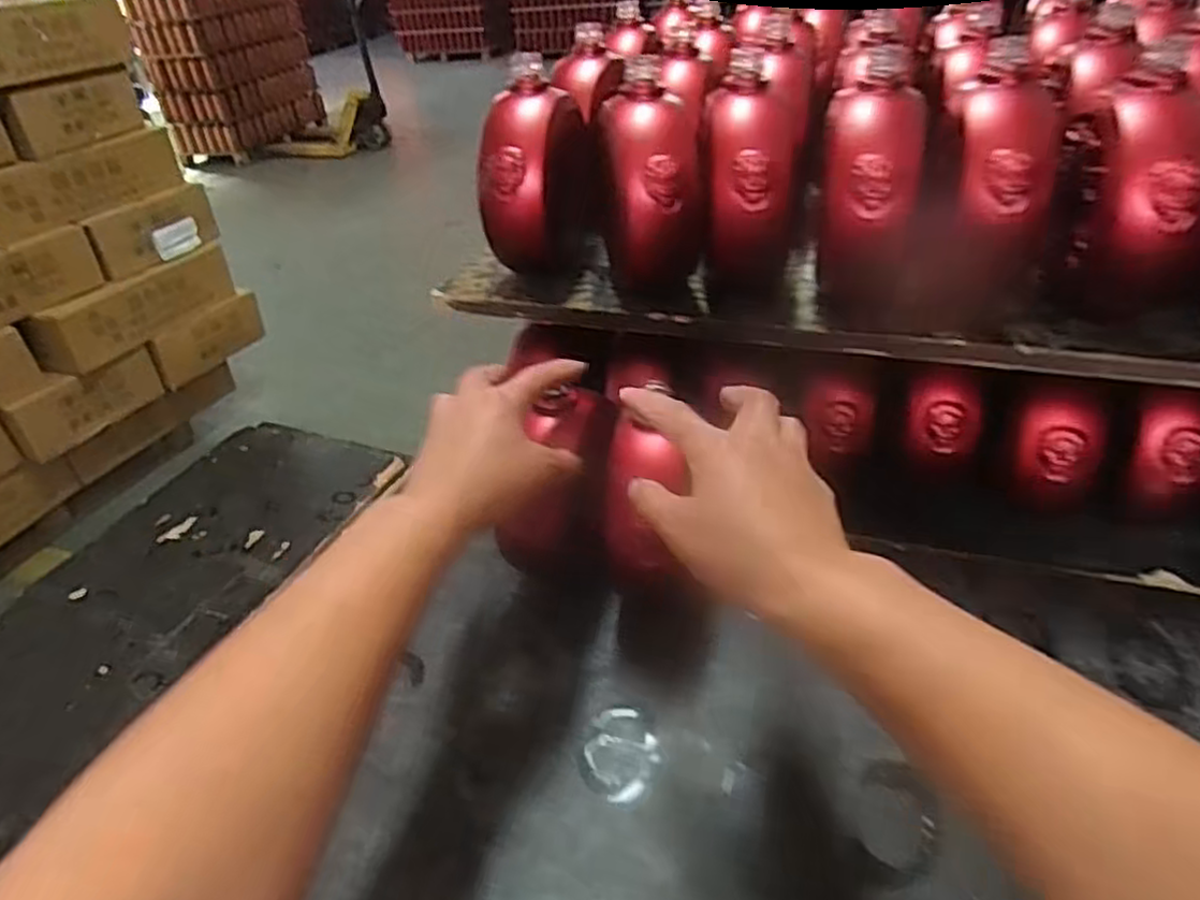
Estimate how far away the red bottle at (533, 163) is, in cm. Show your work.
Opposite edges: (533, 52), (533, 275)
True size ≈ 17.6 cm
Size in pixels = 275 - 52 = 223 px
Focal length ≈ 760 px
Distance = focal length × true size / size in pixels = 760 × 17.6 / 223 = 60.0 cm
